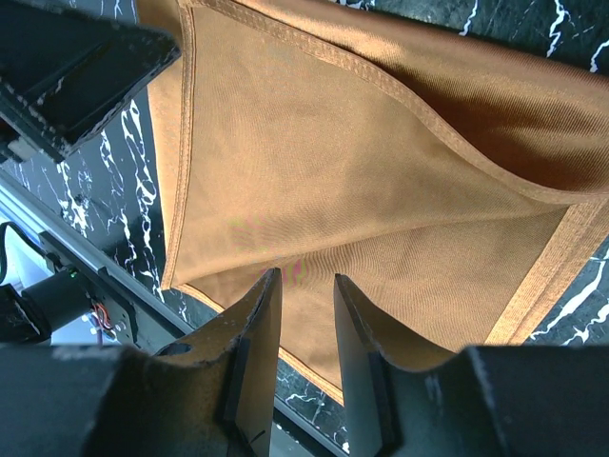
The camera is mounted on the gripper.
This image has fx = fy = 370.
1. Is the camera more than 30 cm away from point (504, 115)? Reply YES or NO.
NO.
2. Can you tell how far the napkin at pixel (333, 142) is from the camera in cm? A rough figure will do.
Approx. 18 cm.
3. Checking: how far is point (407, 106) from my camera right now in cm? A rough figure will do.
Approx. 15 cm.
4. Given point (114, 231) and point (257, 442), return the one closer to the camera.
Point (257, 442).
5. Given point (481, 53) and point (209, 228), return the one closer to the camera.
Point (481, 53).
